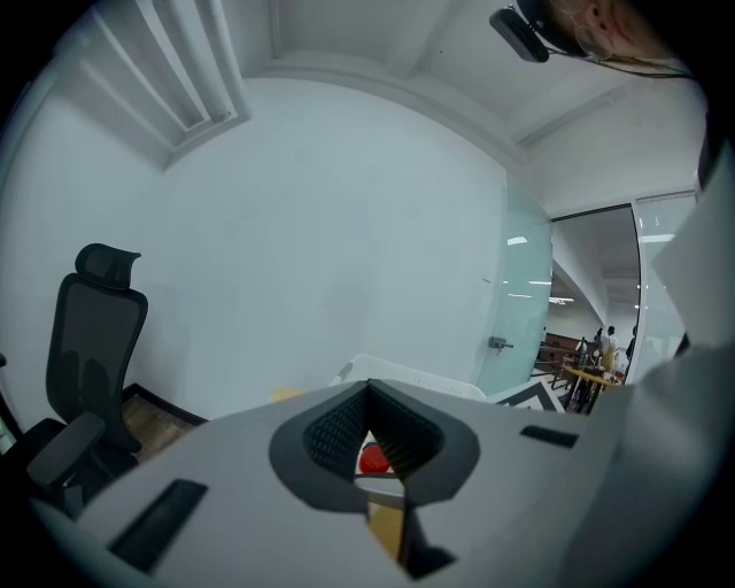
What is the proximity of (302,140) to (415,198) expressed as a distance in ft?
2.573

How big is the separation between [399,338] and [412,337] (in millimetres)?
93

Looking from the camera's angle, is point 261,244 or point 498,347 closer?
point 261,244

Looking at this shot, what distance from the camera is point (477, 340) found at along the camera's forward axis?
3.832 feet

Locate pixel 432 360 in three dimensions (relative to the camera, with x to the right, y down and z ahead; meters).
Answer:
(0.426, 0.449, 1.075)

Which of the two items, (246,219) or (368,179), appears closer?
(246,219)

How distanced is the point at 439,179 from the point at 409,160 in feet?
0.813

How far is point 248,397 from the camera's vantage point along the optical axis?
800 millimetres

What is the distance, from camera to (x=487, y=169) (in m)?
1.146

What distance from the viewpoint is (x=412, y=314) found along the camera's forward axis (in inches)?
40.06

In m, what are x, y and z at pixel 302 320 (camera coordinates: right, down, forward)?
(-0.348, 0.145, 0.864)

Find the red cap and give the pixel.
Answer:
(374,459)

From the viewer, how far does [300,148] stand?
2.616 feet

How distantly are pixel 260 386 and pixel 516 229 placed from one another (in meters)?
2.292

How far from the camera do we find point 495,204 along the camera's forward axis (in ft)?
3.835

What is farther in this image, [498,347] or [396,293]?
[498,347]

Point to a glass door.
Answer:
(528,299)

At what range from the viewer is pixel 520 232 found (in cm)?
124.4

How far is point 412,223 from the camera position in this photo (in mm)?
988
